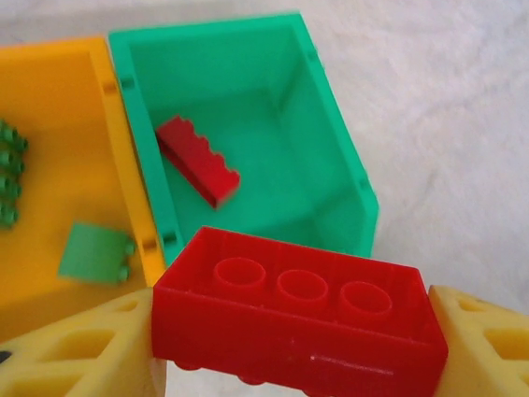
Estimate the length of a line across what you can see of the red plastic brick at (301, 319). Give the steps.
Real span ≈ 5.7 cm
Edge pixels: (154, 290), (447, 348)
Apparent span = sqrt((447 - 154)^2 + (348 - 290)^2) = 299 px
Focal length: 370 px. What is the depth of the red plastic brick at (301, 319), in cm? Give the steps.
Depth = focal length * real span / apparent span = 370 * 5.7 / 299 = 7.1 cm
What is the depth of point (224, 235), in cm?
9.5
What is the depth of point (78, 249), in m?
0.210
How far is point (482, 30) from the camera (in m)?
0.396
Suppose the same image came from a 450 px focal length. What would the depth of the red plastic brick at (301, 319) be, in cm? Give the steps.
Depth = focal length * real span / apparent span = 450 * 5.7 / 299 = 8.6 cm
